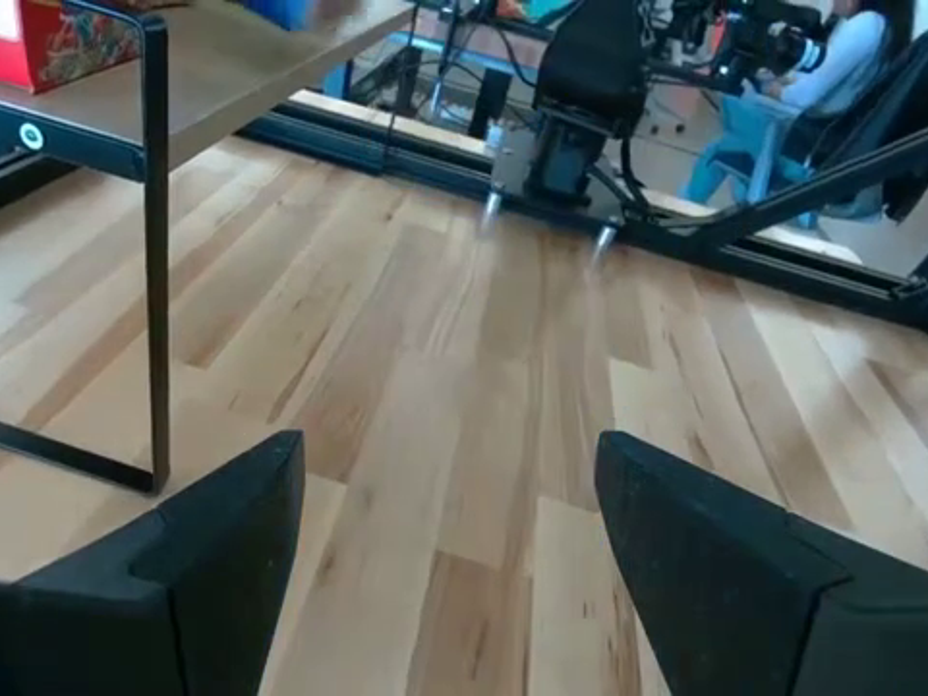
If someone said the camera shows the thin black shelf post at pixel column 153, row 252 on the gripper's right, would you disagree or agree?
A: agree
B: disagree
B
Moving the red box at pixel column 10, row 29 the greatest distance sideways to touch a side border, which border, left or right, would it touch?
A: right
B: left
A
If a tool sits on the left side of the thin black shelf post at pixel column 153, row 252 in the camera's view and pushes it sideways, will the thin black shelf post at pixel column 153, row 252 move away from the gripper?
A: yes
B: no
B
